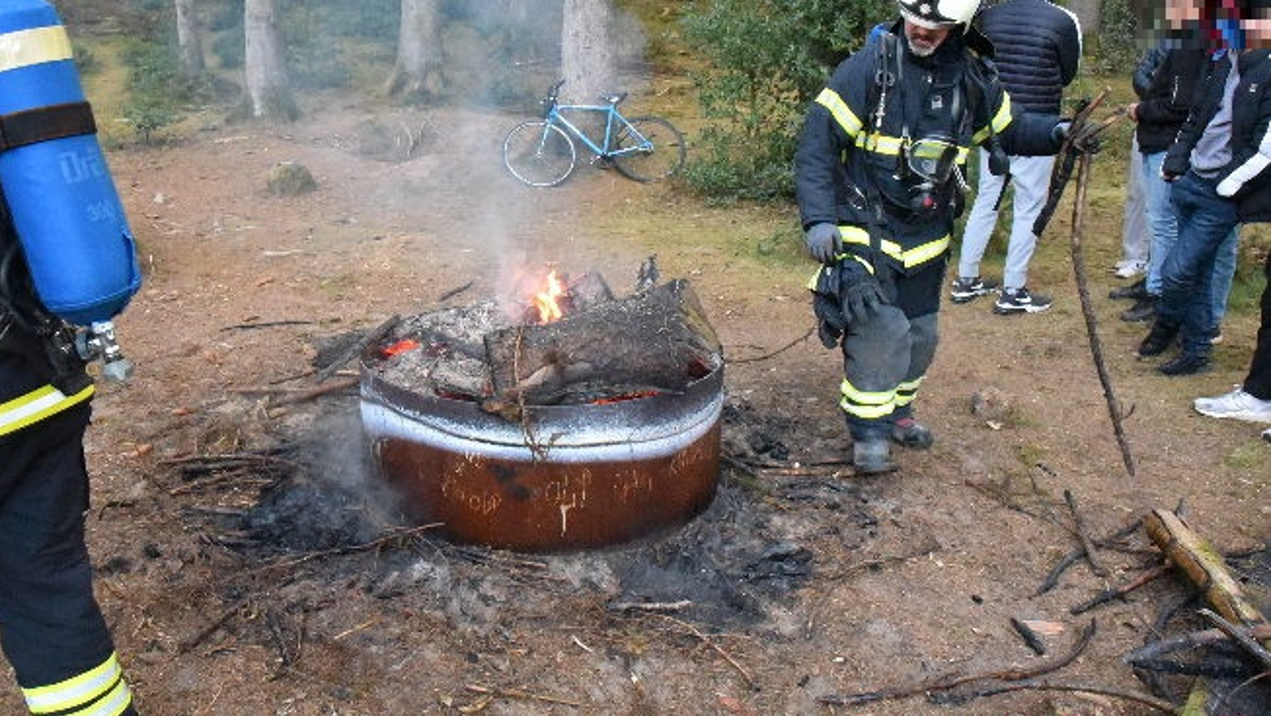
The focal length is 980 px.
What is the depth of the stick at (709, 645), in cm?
353.7
